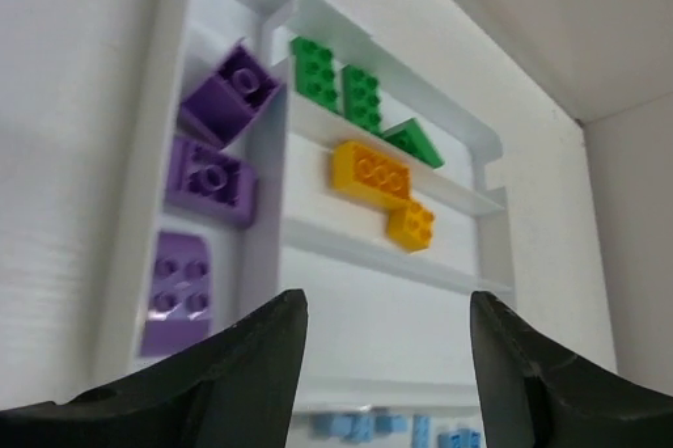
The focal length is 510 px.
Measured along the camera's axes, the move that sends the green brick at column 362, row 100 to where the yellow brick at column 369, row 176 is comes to 0.4 inches right, 2.5 inches down and 1.4 inches back.
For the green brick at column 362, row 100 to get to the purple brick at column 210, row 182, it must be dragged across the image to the left.
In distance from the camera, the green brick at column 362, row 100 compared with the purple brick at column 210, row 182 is farther.
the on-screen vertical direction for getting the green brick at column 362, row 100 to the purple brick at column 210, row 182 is down
